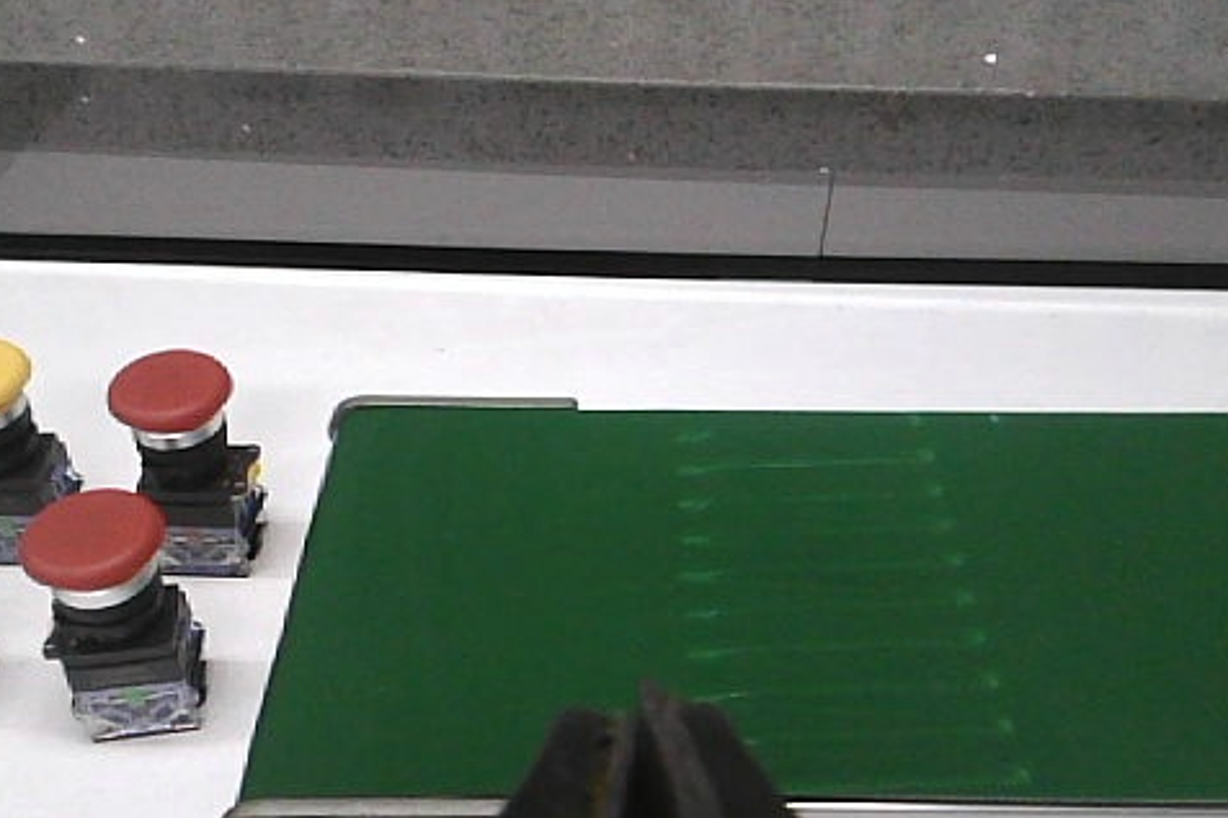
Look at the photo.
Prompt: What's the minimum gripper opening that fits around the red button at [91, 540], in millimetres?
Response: 38 millimetres

